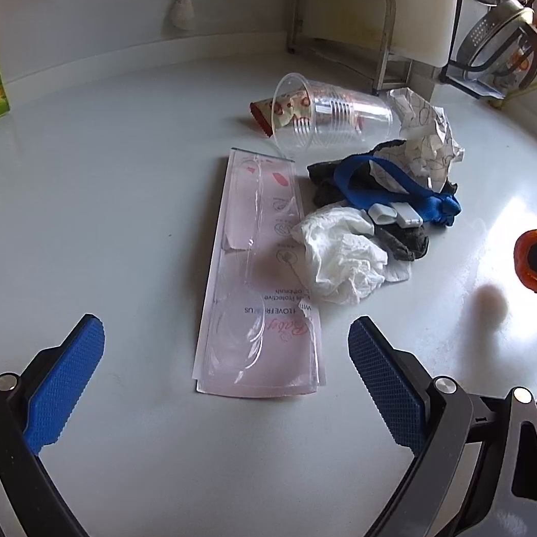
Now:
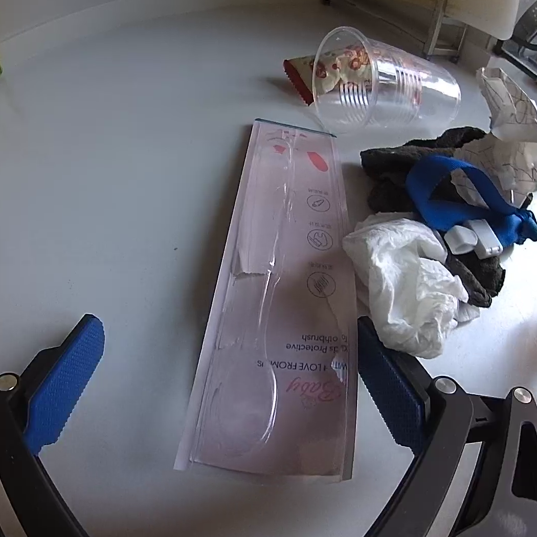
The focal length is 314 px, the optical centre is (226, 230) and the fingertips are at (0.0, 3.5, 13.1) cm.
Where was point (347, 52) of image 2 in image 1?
[299, 93]
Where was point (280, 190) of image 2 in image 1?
[253, 197]
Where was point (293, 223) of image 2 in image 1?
[263, 219]
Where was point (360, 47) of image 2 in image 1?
[305, 88]
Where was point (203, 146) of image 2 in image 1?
[189, 171]
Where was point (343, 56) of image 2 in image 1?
[295, 96]
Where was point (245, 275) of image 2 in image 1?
[232, 250]
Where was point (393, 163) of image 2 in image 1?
[330, 170]
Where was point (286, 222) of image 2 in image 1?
[258, 218]
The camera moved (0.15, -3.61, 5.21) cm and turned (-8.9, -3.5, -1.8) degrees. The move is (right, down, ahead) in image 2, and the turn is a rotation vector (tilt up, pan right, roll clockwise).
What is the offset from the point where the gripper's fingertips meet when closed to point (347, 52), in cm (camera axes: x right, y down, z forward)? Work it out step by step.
Same point in image 1: (299, 93)
Lens distortion: too large to triangulate
Estimated depth ≈ 17.8 cm
Right of the camera ≈ 8.3 cm
Down from the camera ≈ -12.2 cm
Offset = (right, down, depth) - fingertips = (8.3, -12.2, 17.8) - (0.0, 3.5, 13.1) = (8.3, -15.7, 4.7) cm
Between the fingers? no
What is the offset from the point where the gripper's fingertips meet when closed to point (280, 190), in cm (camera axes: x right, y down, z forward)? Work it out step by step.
Same point in image 1: (253, 197)
Lens distortion: small
With the camera's turn undone = (253, 197) rotated by (8.9, 3.5, 1.8) degrees = (275, 147)
Parallax in y = 147 - 190 = -43 px
Pixels from centre = 147 - 230 = -83 px
Depth = (focal length × move down - pixels from centre × move ahead) / parallax = (314 × (-3.61) - (-83) × 5.21) / (-43) = (-1133.54 - (-432.43)) / (-43) = -701.11 / (-43) = 16.3 cm
Right of the camera = (x - centre x) × depth / focal length = (280 - 226) × 16.3 / 314 = 2.8 cm
Down from the camera = (y - centre y) × depth / focal length = (190 - 230) × 16.3 / 314 = -2.1 cm
Offset = (right, down, depth) - fingertips = (2.8, -2.1, 16.3) - (0.0, 3.5, 13.1) = (2.8, -5.6, 3.2) cm
Between the fingers? no
